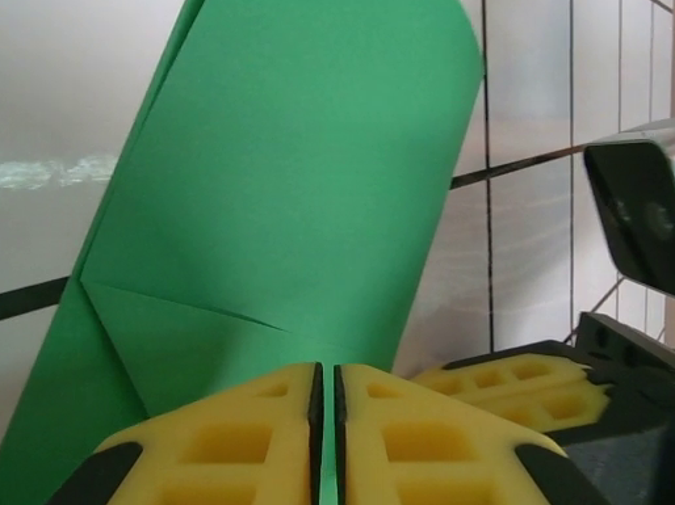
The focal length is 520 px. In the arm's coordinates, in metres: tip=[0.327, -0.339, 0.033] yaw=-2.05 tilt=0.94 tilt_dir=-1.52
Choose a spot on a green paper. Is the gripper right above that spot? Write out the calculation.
Green paper: at (259, 242)
Spot straight below the gripper: (242, 357)
Offset right in the image ≈ 0.005 m
Offset up in the image ≈ 0.024 m
Image right, in the arm's axes = (cos(yaw), sin(yaw)) = (cos(-2.05), sin(-2.05)) = (-0.461, -0.887)
Image up, in the arm's axes = (-sin(yaw), cos(yaw)) = (0.887, -0.461)
Move = offset right × image right + offset up × image up = 0.005 × (-0.461, -0.887) + 0.024 × (0.887, -0.461) = (0.019, -0.015) m
Goal = tip + move = (0.327, -0.339) + (0.019, -0.015) = (0.346, -0.354) m
Length of the move = √(0.019² + (-0.015)²) = 0.024 m
Lined up (within 0.02 m)? 0.024 ≥ 0.02, so no
